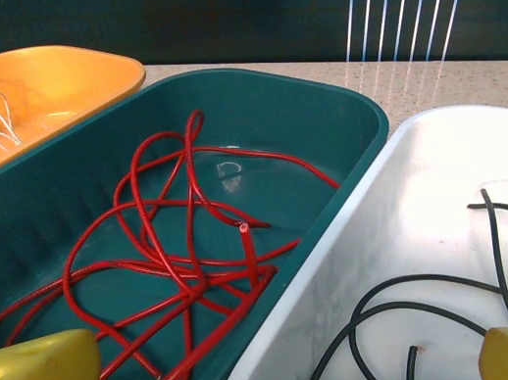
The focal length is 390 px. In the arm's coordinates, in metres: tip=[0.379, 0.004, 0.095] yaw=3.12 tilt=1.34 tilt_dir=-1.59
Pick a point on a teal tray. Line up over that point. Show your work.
Teal tray: pixel (33, 206)
Where the gripper would land: below the image
Offset right in the image ≈ -0.140 m
Offset up in the image ≈ 0.112 m
Image right, in the arm's axes = (cos(yaw), sin(yaw)) = (cos(3.12), sin(3.12)) = (-1.000, 0.022)
Image up, in the arm's axes = (-sin(yaw), cos(yaw)) = (-0.022, -1.000)
Move = offset right · image right + offset up · image up = -0.140 · (-1.000, 0.022) + 0.112 · (-0.022, -1.000) = (0.138, -0.115) m
Goal = tip + move = (0.379, 0.004) + (0.138, -0.115) = (0.517, -0.111) m
Distance to move = √(0.138² + (-0.115)²) = 0.180 m
Lined up to begin with (within 0.02 m)? 0.180 ≥ 0.02, so no
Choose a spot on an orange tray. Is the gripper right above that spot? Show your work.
Orange tray: pixel (53, 85)
Where the gripper would land: below the image
Offset right in the image ≈ -0.213 m
Offset up in the image ≈ 0.289 m
Image right, in the arm's axes = (cos(yaw), sin(yaw)) = (cos(3.12), sin(3.12)) = (-1.000, 0.022)
Image up, in the arm's axes = (-sin(yaw), cos(yaw)) = (-0.022, -1.000)
Move = offset right · image right + offset up · image up = -0.213 · (-1.000, 0.022) + 0.289 · (-0.022, -1.000) = (0.207, -0.294) m
Goal = tip + move = (0.379, 0.004) + (0.207, -0.294) = (0.586, -0.290) m
Distance to move = √(0.207² + (-0.294)²) = 0.360 m
Lined up (within 0.02 m)? 0.360 ≥ 0.02, so no
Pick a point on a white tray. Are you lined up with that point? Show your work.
White tray: pixel (404, 222)
Where the gripper would land: below the image
Offset right in the image ≈ 0.071 m
Offset up in the image ≈ 0.129 m
Image right, in the arm's axes = (cos(yaw), sin(yaw)) = (cos(3.12), sin(3.12)) = (-1.000, 0.022)
Image up, in the arm's axes = (-sin(yaw), cos(yaw)) = (-0.022, -1.000)
Move = offset right · image right + offset up · image up = 0.071 · (-1.000, 0.022) + 0.129 · (-0.022, -1.000) = (-0.074, -0.127) m
Goal = tip + move = (0.379, 0.004) + (-0.074, -0.127) = (0.305, -0.123) m
Distance to move = √((-0.074)² + (-0.127)²) = 0.147 m
Lined up (within 0.02 m)? 0.147 ≥ 0.02, so no
